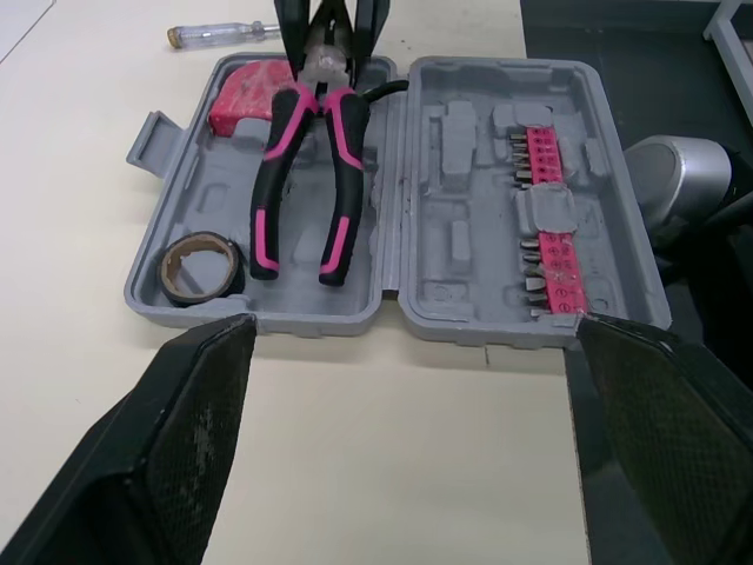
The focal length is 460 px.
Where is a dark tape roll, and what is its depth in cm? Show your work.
Location: (197, 241)
Endpoints: (159, 279), (239, 256)
Span in pixels = sqrt((239 - 159)^2 + (279 - 256)^2) = 83 px
True span ≈ 4.0 cm
Distance from the camera = focal length * true span / span in pixels = 460 * 4.0 / 83 = 22.2 cm
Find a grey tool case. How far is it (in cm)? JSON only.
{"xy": [445, 223], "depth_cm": 24.1}
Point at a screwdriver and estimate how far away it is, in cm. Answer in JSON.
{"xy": [218, 34], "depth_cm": 35.1}
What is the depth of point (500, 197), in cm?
25.1
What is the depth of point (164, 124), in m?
0.258
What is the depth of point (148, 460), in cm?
5.5
